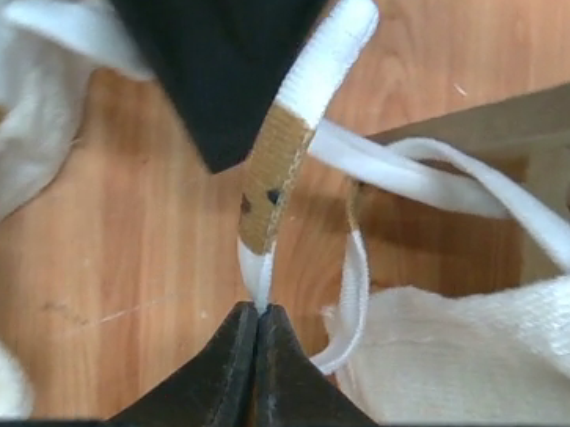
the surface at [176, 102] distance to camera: 15.6 cm
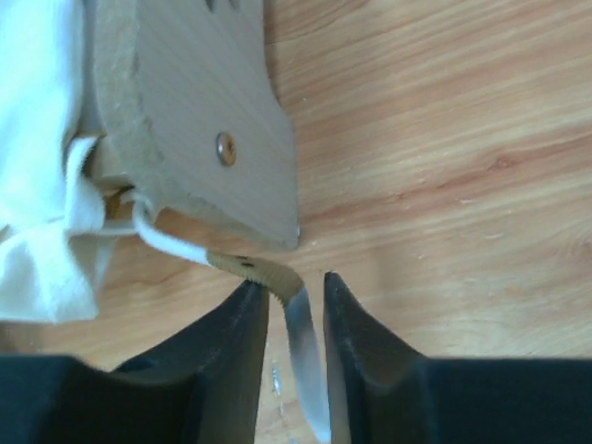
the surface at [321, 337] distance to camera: 23.2 cm
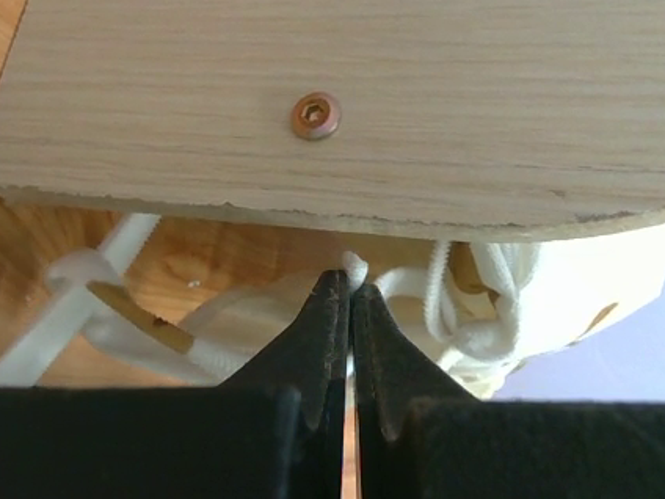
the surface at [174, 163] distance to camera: 14.8 cm
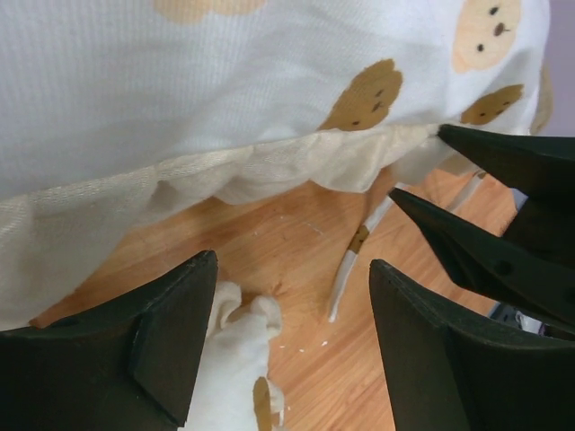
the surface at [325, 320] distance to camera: 31.8 cm
